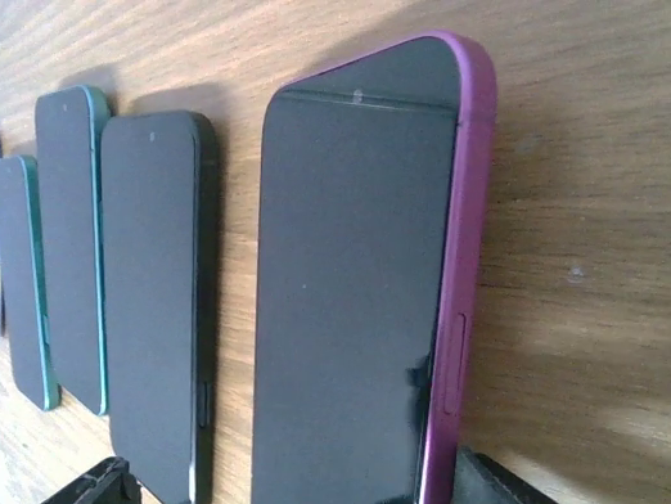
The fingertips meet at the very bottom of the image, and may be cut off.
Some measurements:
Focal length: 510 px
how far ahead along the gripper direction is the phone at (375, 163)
2.6 centimetres
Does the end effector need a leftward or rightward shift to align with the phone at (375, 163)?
Right
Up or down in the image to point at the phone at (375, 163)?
Up
